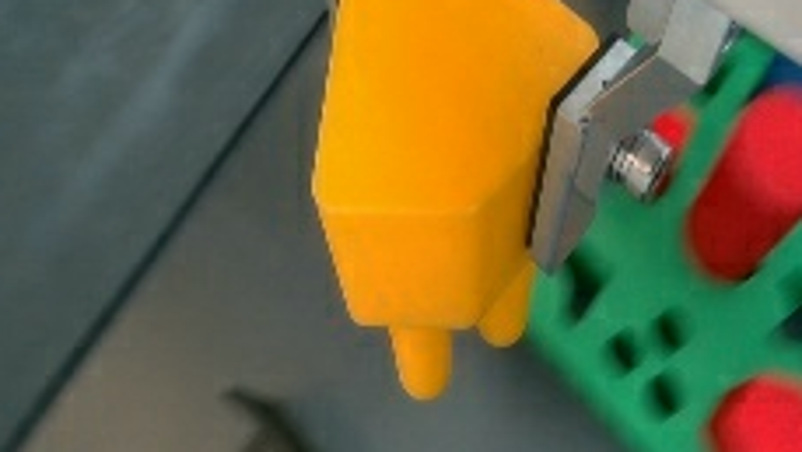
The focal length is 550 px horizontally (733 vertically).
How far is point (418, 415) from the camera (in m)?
0.426
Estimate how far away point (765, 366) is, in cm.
34.3
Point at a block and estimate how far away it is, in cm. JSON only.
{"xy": [450, 57], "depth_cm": 11.7}
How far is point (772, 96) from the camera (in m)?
0.283
